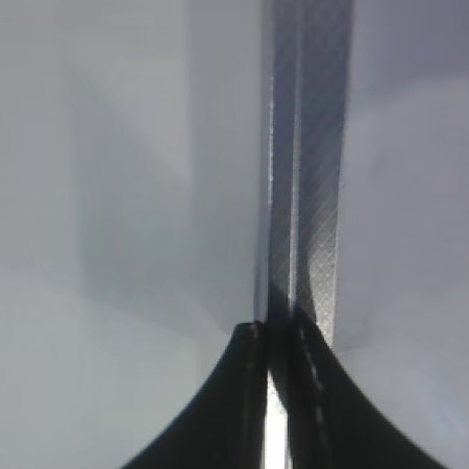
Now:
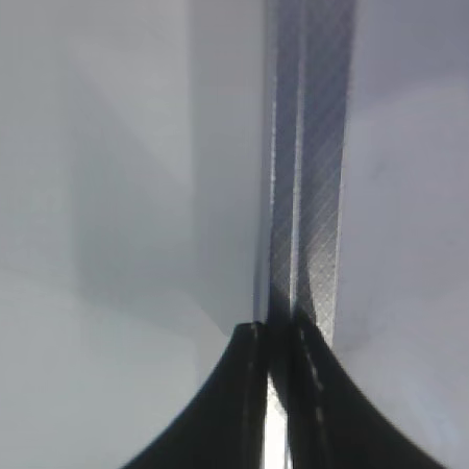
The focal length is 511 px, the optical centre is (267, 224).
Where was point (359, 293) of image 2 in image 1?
[359, 291]
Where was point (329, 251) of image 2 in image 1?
[329, 251]
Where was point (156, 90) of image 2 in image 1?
[155, 89]
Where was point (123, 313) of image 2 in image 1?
[124, 311]
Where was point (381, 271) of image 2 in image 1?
[383, 269]
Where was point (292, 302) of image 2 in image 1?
[291, 302]
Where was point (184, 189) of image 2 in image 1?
[184, 188]
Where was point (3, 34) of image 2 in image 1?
[1, 35]
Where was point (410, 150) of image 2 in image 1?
[411, 147]
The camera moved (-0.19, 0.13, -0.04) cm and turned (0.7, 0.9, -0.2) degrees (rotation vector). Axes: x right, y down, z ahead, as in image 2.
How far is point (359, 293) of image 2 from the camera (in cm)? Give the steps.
In image 1: (359, 291)
Lens distortion: small
Without the rotation = (359, 291) rotated by (-0.7, -0.9, 0.2) degrees = (351, 297)
Shift in x = 351 - 359 = -8 px, too small to triangulate
Depth by eye ≈ 12.8 cm
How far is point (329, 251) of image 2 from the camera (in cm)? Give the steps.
In image 1: (329, 251)
Lens distortion: small
Without the rotation = (329, 251) rotated by (-0.7, -0.9, 0.2) degrees = (321, 257)
Shift in x = 321 - 329 = -8 px, too small to triangulate
Depth by eye ≈ 12.6 cm
